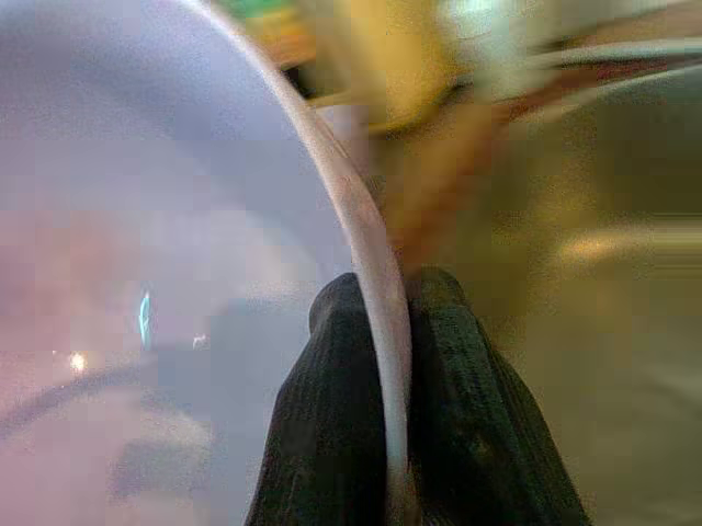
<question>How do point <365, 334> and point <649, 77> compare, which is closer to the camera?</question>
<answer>Point <365, 334>, I think.</answer>
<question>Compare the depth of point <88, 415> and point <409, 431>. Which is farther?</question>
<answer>Point <88, 415> lies farther out.</answer>
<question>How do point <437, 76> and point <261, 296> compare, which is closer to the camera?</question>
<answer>Going with point <261, 296>.</answer>
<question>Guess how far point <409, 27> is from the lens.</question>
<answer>Maybe 35.2 cm.</answer>
